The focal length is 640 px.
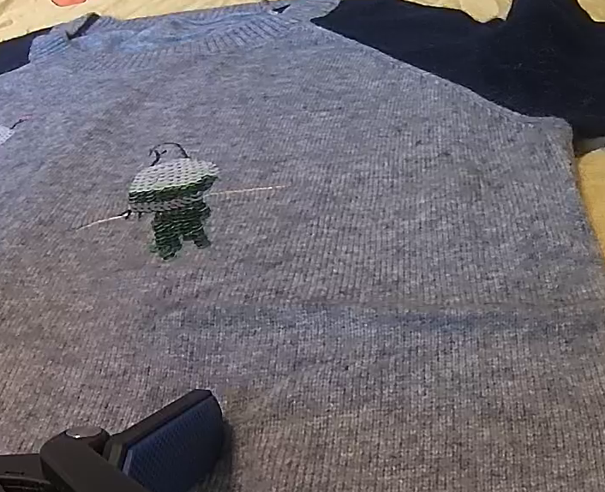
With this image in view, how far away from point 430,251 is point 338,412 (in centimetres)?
6.2

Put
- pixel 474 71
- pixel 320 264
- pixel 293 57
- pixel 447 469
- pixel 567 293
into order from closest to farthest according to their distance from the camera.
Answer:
1. pixel 447 469
2. pixel 567 293
3. pixel 320 264
4. pixel 474 71
5. pixel 293 57

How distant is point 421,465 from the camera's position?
0.131 metres

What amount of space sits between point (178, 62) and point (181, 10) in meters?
0.110

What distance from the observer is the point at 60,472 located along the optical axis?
8.0cm

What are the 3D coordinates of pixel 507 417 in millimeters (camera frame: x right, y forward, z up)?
(46, 136, -39)

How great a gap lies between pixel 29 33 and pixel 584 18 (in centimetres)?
37.0

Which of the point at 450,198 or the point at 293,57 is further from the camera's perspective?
the point at 293,57

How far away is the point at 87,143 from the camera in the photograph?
27.5cm

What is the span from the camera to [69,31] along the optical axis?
41.0cm

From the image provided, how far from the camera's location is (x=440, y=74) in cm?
27.9

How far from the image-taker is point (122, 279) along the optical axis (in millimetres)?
196

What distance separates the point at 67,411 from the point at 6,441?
0.78 inches

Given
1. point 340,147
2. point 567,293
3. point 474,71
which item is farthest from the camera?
point 474,71

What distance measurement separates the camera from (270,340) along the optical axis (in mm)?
167

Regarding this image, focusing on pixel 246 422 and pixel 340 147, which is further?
pixel 340 147

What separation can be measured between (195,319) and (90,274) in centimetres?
4.7

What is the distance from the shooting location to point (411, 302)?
0.170m

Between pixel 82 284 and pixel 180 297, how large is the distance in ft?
0.123

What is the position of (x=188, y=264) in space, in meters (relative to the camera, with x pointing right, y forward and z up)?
(-0.036, 0.197, -0.006)

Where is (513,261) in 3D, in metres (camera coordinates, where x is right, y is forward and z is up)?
(0.060, 0.176, -0.004)

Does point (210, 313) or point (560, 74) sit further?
point (560, 74)

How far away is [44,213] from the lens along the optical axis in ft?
0.763
